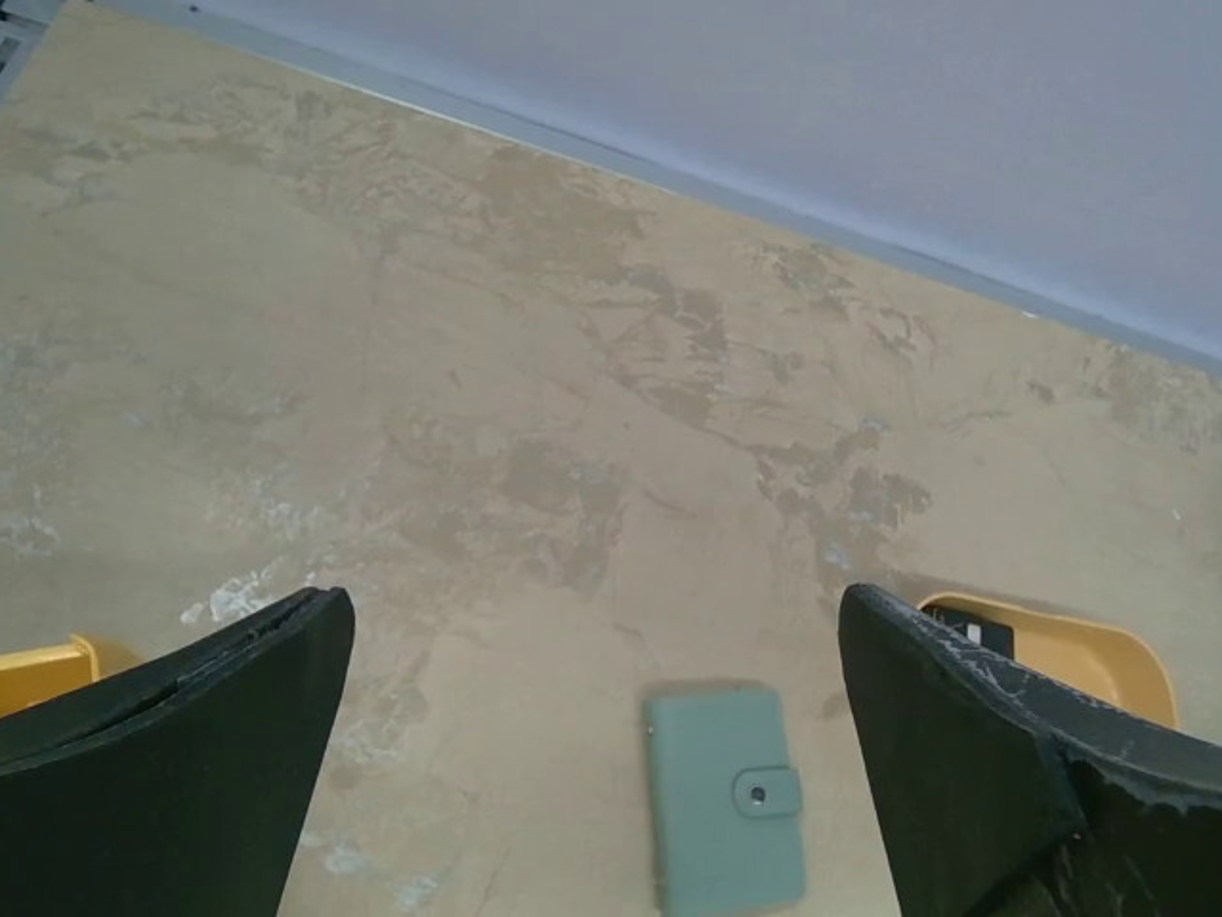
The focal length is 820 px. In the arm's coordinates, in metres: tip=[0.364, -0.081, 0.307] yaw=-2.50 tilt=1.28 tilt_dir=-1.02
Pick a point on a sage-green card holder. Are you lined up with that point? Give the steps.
Sage-green card holder: pixel (726, 791)
Where the gripper would land if it went straight down: (443, 756)
Error right in the image ≈ 0.146 m
Error up in the image ≈ -0.014 m
Image right, in the arm's axes = (cos(yaw), sin(yaw)) = (cos(-2.50), sin(-2.50)) = (-0.801, -0.598)
Image up, in the arm's axes = (-sin(yaw), cos(yaw)) = (0.598, -0.801)
Move = error right × image right + error up × image up = 0.146 × (-0.801, -0.598) + (-0.014) × (0.598, -0.801) = (-0.125, -0.076) m
New position = tip + move = (0.364, -0.081) + (-0.125, -0.076) = (0.239, -0.157) m
Distance to move = √((-0.125)² + (-0.076)²) = 0.146 m
Lined up (within 0.02 m)? 0.146 ≥ 0.02, so no
